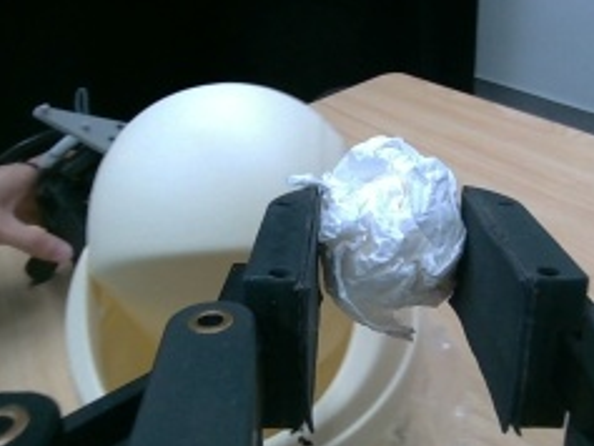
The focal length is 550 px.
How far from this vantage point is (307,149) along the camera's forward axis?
181mm

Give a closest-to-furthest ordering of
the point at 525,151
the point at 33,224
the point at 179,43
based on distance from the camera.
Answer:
the point at 33,224
the point at 525,151
the point at 179,43

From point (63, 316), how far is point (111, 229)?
12.11 inches

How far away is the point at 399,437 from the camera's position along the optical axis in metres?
0.203

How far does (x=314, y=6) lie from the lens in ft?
4.526

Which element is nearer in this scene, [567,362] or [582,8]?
[567,362]

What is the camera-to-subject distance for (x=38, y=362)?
420mm

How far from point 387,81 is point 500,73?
3.548 ft

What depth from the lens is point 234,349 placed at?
6.5 cm

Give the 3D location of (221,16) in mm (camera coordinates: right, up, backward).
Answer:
(-172, 480, -1260)

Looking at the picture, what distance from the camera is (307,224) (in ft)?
0.289

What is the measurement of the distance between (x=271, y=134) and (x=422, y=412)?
0.426 feet

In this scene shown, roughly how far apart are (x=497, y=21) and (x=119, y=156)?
1.648m

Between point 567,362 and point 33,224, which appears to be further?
point 33,224

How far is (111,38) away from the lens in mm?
1149

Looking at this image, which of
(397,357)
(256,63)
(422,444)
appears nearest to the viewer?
(397,357)

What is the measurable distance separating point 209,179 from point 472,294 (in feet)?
0.351

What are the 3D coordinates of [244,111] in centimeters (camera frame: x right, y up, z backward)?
(-1.7, 3.8, -18.4)

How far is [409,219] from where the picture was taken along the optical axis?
3.54 inches

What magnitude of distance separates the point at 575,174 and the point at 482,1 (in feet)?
4.242

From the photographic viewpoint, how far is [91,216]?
195 millimetres

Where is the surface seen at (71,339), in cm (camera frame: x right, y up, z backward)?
(-7.6, -3.9, -19.5)

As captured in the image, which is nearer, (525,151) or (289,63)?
(525,151)
